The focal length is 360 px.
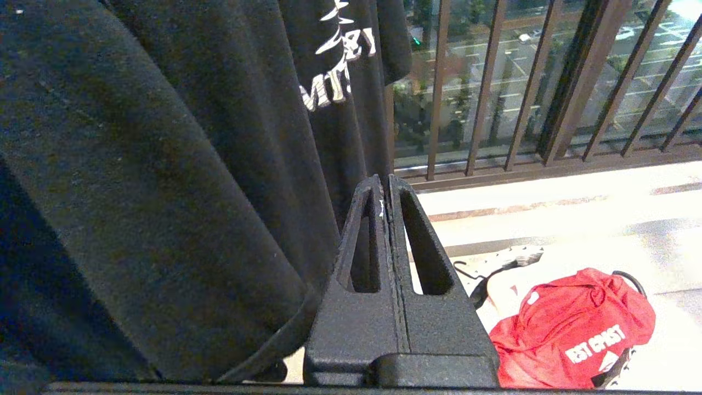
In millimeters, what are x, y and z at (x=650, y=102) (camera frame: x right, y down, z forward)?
(879, -289, 1021)

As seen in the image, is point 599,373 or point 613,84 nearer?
point 599,373

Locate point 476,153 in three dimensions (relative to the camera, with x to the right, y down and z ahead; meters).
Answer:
(0.396, -0.152, 1.102)

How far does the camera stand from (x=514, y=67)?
919 millimetres

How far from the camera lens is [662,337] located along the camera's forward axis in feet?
3.448

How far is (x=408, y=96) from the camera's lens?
3.145 feet

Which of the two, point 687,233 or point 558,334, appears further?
point 687,233

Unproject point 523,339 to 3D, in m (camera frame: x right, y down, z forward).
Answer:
(0.365, 0.286, 0.736)

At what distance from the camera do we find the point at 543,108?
1.042 meters

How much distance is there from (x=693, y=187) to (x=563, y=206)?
399 mm

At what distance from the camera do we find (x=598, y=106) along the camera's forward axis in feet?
3.413

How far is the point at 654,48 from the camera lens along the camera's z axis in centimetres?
91.8

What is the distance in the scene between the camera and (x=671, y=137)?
3.603ft

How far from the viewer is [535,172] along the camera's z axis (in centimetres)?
113.1

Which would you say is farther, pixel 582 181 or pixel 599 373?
pixel 582 181

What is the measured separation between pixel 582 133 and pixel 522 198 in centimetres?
28.1

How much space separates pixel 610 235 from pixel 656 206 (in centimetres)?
16.8

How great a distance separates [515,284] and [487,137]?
464 mm

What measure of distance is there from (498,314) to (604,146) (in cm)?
73.4

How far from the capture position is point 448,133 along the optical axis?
106.5 centimetres

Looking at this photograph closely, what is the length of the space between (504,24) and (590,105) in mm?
418
